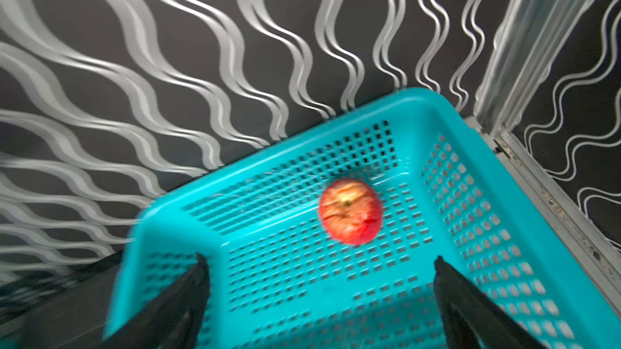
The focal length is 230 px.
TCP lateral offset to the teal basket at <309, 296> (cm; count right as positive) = -1.7
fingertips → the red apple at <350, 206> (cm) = 14.8
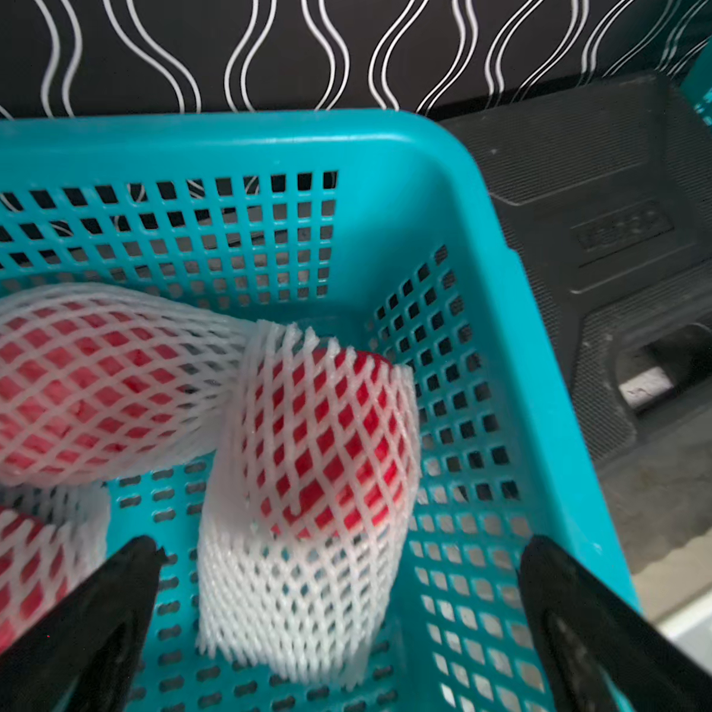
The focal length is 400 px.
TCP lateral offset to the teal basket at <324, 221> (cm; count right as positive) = -1.0
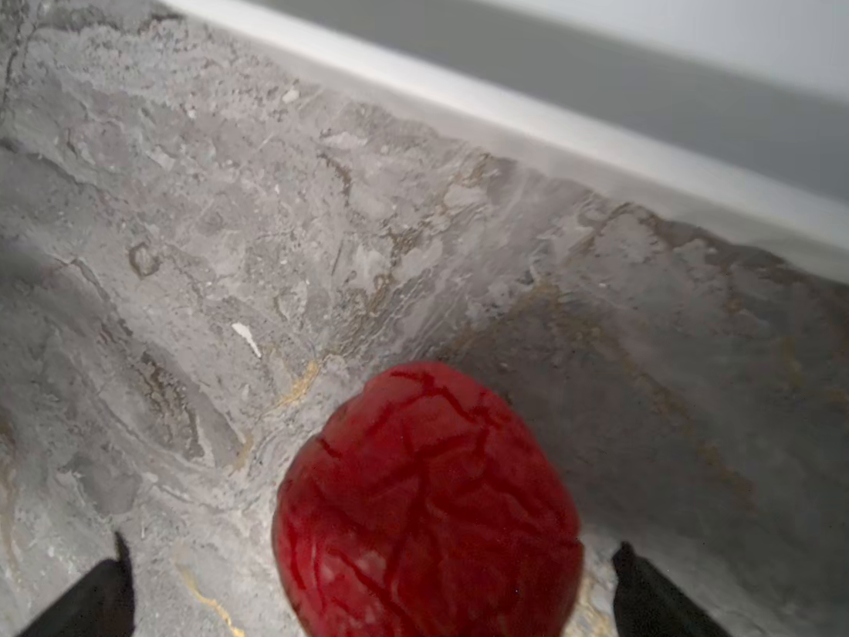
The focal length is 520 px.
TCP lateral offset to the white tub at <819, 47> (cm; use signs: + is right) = +11.3
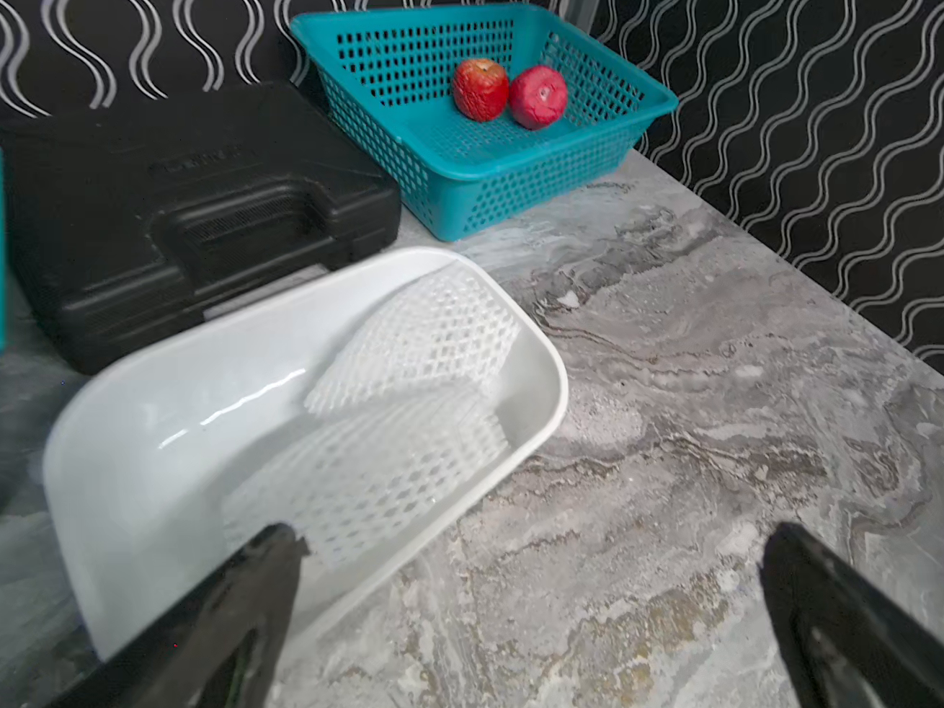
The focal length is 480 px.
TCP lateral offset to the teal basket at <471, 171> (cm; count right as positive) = -4.9
